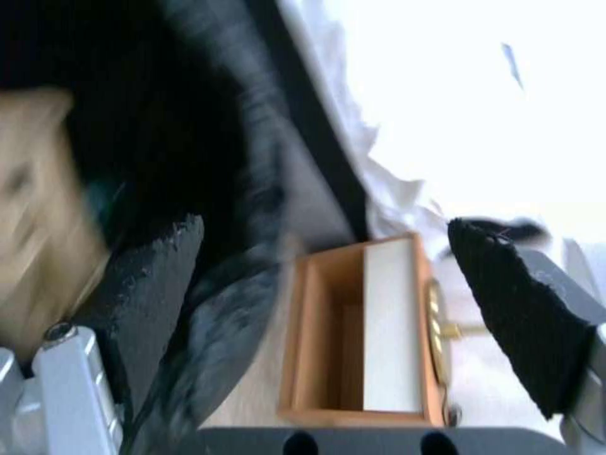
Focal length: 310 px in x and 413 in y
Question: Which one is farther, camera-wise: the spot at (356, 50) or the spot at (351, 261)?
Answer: The spot at (351, 261).

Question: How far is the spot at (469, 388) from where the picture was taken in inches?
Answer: 37.7 inches.

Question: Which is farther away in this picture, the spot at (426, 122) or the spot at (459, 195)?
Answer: The spot at (459, 195).

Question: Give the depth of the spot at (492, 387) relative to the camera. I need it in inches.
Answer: 36.5 inches.

